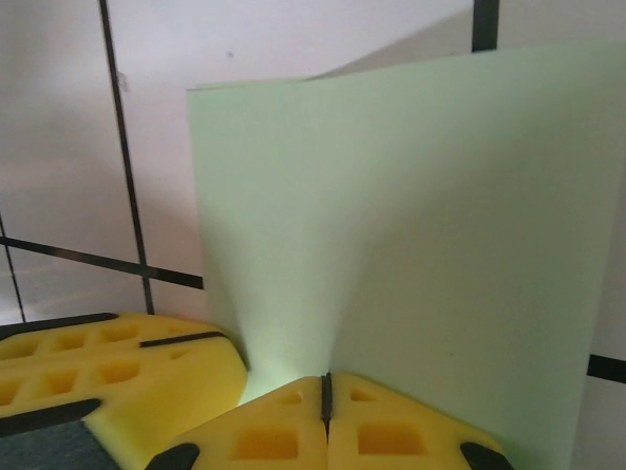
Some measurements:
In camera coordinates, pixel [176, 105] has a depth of 10.8 cm.
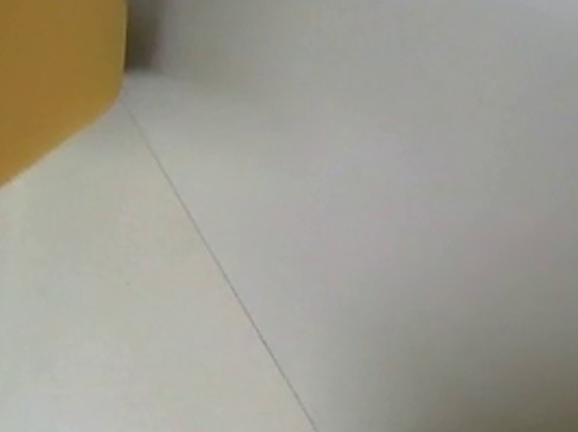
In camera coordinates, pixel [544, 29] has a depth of 8.0 cm.
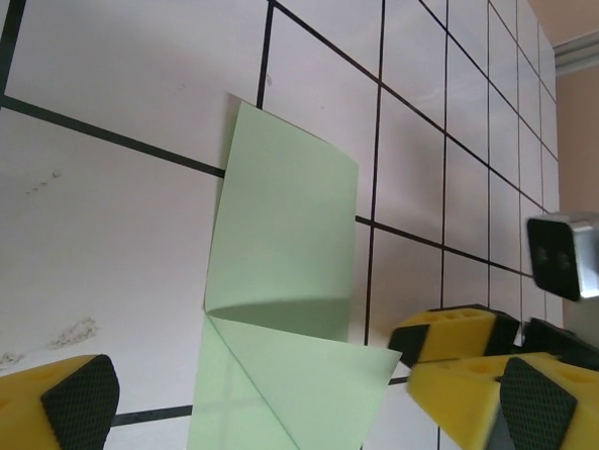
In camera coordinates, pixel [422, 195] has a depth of 30.9 cm.
